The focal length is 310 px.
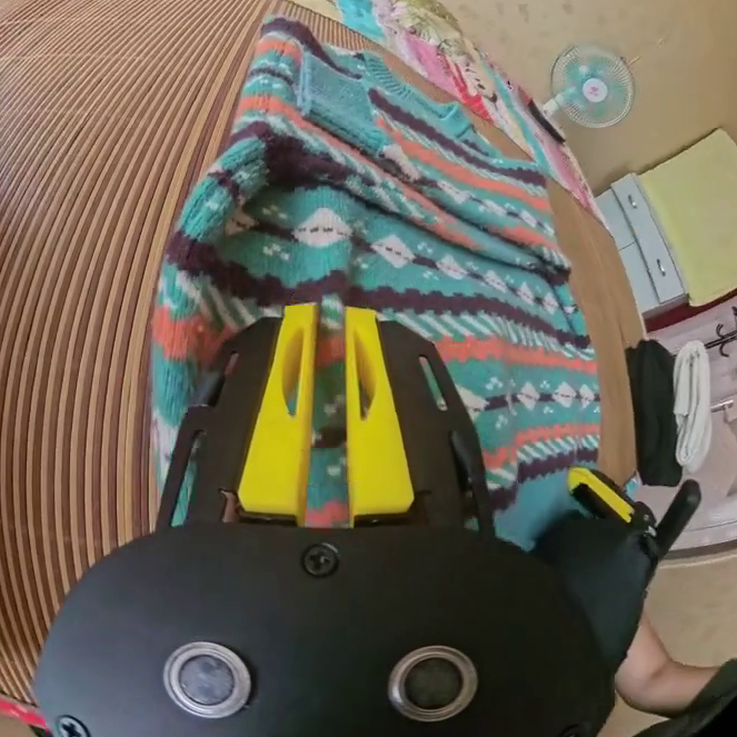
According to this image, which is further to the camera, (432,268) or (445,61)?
(445,61)

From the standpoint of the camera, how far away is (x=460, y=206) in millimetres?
336

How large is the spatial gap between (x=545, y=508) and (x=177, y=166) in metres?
0.561

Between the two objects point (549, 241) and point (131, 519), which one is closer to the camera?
point (131, 519)

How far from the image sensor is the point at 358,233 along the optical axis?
25.9 centimetres

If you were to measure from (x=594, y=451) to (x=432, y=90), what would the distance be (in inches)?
30.73

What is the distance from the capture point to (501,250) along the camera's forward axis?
0.392 meters

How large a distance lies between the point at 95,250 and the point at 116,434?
0.411ft

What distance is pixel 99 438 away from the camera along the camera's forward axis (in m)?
0.145

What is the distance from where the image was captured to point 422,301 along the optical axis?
296 millimetres

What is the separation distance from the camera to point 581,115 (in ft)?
3.292

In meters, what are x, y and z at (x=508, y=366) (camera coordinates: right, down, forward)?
(0.165, 0.001, 0.354)

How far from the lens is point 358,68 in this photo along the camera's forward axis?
0.314m

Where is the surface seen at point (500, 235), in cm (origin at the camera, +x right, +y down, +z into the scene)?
(18.7, -17.6, 38.7)

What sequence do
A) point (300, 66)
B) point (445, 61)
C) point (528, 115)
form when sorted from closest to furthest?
point (300, 66) → point (445, 61) → point (528, 115)

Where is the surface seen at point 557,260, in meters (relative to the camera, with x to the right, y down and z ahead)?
(0.314, -0.162, 0.445)

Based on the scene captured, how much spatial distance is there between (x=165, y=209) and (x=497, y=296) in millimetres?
367

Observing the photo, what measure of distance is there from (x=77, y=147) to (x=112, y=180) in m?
0.054

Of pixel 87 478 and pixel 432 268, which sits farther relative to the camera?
pixel 432 268

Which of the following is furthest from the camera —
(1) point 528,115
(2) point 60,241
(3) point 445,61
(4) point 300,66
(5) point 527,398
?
(1) point 528,115

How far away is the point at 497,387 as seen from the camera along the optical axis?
32.2 cm

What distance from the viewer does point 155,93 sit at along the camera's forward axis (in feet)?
0.577

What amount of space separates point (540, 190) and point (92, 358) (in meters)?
0.688
